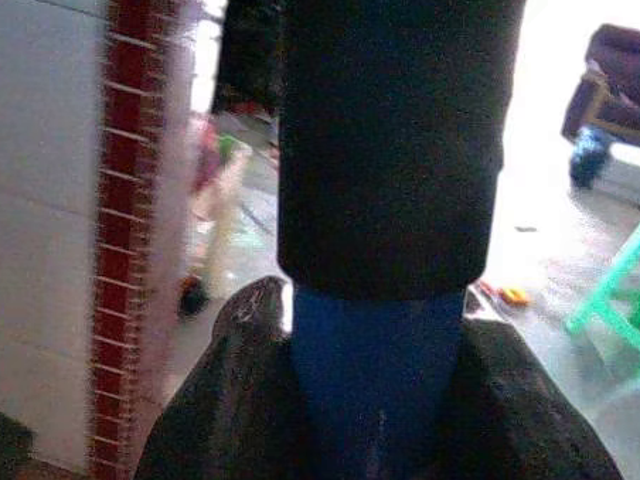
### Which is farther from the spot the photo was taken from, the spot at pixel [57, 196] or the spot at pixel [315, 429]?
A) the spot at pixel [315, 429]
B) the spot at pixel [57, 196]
B

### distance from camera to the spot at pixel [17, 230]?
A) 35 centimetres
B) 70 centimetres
B

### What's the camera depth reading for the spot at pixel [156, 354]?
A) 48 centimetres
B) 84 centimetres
B

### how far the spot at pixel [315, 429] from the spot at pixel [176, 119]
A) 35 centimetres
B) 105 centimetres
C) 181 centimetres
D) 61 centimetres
D

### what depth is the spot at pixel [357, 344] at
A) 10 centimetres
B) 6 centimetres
B

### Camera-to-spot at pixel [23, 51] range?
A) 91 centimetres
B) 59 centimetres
B

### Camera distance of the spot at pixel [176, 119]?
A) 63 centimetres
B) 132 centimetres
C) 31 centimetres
A

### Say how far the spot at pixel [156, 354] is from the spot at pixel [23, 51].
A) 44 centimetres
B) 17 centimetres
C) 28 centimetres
A

